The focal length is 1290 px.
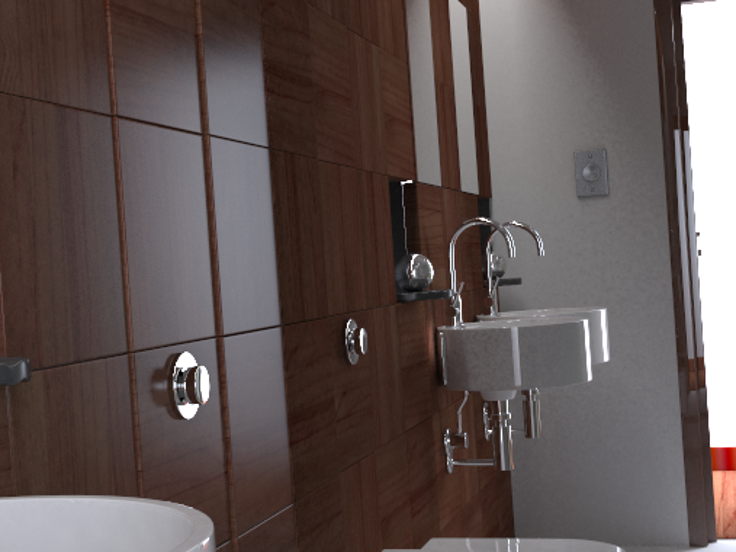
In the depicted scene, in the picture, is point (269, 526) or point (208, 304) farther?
point (269, 526)

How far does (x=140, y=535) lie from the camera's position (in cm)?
103

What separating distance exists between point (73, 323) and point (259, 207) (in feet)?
2.30

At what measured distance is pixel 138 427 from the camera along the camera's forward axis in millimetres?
1713

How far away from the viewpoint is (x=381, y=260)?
88.7 inches

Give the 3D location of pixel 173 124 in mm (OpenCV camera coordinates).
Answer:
(-288, -225, 1895)

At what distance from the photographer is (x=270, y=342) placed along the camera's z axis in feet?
7.32

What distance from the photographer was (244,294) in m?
2.12

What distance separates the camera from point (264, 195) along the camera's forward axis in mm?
2252

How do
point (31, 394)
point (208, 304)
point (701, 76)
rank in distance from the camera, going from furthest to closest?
point (701, 76)
point (208, 304)
point (31, 394)

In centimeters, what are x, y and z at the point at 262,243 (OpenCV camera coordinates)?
(-18, -6, 222)

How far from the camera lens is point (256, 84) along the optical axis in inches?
88.4

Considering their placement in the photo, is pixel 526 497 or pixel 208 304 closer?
pixel 208 304

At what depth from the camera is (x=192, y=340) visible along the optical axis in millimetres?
1913

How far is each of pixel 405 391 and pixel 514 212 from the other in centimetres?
36

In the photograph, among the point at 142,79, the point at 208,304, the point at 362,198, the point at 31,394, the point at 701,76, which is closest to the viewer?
the point at 31,394

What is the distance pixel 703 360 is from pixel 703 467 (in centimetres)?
17

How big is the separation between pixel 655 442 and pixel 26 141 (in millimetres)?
1171

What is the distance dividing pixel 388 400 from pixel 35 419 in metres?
0.90

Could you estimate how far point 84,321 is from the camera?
159cm

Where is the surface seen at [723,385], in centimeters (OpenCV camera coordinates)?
(57, 18, 211)

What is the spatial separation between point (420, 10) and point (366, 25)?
97mm

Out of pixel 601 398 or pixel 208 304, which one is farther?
pixel 601 398
